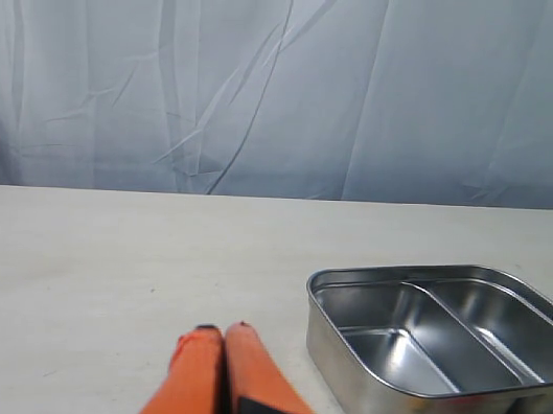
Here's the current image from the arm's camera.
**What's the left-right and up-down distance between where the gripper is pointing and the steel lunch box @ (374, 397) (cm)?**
10.3 right; 15.5 down

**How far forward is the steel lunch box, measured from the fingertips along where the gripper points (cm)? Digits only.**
18.2

